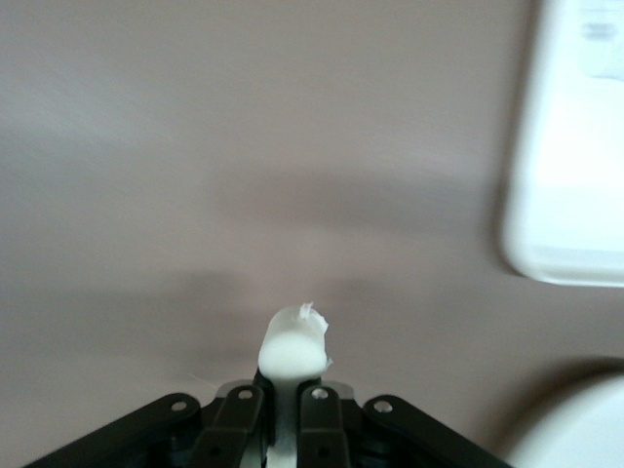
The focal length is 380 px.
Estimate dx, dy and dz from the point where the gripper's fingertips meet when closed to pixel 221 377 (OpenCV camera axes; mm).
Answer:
(-44, 20, 57)

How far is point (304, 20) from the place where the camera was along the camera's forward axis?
7.64 inches

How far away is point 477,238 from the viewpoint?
0.753ft

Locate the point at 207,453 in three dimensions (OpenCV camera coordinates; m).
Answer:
(-0.025, 0.049, 0.086)

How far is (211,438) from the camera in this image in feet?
0.299

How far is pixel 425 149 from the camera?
0.215 m

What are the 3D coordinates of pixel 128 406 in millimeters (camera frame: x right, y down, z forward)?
(-108, 97, 216)

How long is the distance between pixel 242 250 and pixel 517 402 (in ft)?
0.695

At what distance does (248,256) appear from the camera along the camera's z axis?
21.1 cm

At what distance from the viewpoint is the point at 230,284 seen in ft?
0.697

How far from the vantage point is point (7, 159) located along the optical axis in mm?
185

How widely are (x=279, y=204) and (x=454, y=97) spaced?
116mm

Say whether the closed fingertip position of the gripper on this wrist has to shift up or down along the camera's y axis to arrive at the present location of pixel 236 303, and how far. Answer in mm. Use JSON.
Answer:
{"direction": "up", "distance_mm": 25}

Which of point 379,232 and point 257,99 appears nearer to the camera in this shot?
point 257,99

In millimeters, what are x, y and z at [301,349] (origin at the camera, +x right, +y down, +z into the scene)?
(-4, 36, 123)

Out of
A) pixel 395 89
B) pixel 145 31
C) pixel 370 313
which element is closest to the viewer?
pixel 145 31

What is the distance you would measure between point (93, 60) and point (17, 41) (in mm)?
33

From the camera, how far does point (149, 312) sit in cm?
20.8

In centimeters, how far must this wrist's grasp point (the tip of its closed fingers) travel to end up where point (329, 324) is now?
6.5

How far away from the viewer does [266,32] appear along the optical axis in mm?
192

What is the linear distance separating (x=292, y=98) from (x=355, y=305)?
122mm

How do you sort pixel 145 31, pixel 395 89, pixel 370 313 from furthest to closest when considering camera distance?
pixel 370 313 > pixel 395 89 > pixel 145 31

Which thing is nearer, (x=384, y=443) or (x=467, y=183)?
(x=384, y=443)

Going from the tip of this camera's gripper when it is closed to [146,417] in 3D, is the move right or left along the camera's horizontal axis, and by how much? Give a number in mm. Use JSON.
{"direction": "left", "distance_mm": 37}

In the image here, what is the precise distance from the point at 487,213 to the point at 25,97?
0.254 m

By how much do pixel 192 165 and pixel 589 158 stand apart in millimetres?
233

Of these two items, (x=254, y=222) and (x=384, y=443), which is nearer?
(x=384, y=443)
